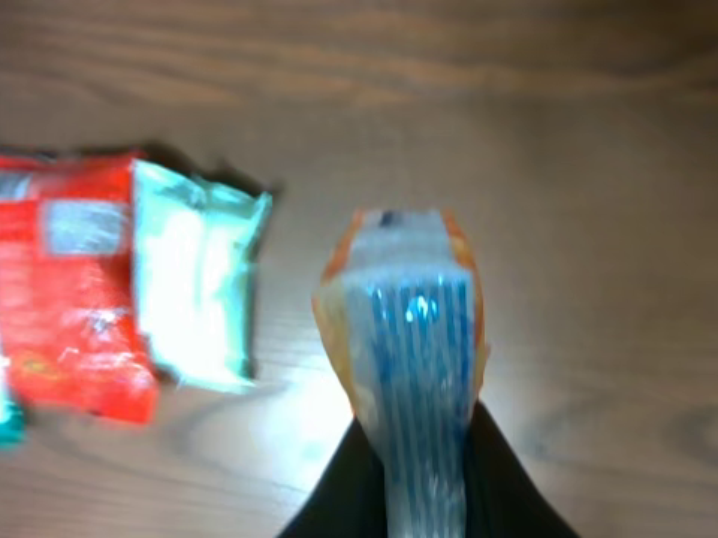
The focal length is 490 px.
1. The green package at x=201, y=218 — depth? I need it in meters.
0.271 meters.
2. Determine the physical width of the green package at x=201, y=218. I need it in meters.
0.066 meters.
